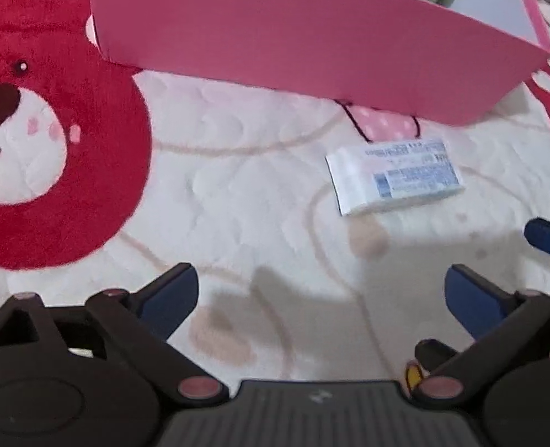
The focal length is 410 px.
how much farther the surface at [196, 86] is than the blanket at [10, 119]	0.045 metres
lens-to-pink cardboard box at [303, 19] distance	0.201 metres
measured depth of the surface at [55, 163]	0.215 metres
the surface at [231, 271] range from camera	0.223 metres
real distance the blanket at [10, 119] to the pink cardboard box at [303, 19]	0.188 metres
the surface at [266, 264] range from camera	0.230 metres
